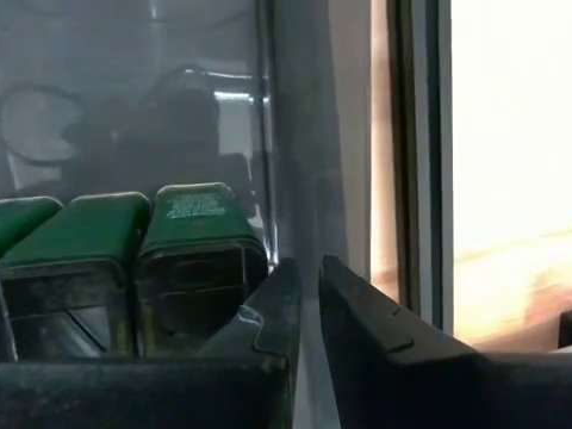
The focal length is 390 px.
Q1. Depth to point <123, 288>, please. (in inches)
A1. 4 in

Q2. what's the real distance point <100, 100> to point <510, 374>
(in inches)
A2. 7 in

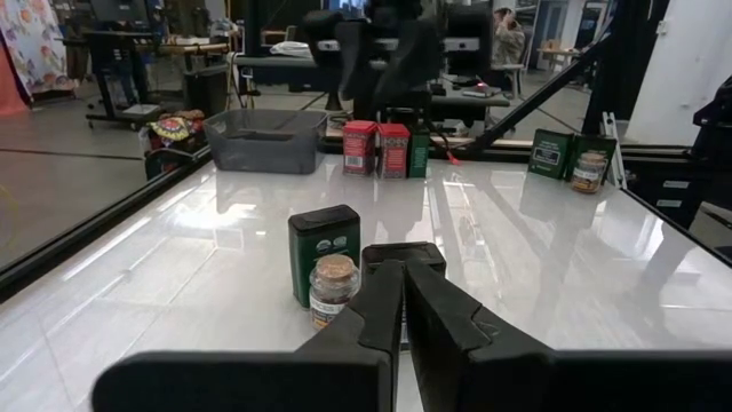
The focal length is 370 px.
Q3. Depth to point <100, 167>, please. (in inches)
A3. 115 in

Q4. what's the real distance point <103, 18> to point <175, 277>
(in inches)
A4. 166 in

